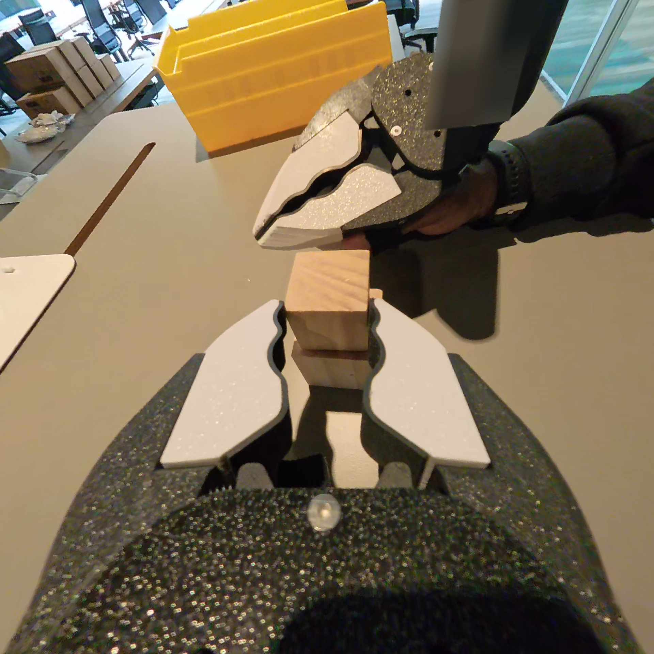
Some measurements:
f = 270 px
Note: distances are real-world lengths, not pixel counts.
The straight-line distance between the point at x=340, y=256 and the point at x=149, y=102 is 295.6 cm.
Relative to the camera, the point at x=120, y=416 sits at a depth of 21.0 cm.
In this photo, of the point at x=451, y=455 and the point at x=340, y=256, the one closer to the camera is the point at x=451, y=455.
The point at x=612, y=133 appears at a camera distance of 20.0 cm.
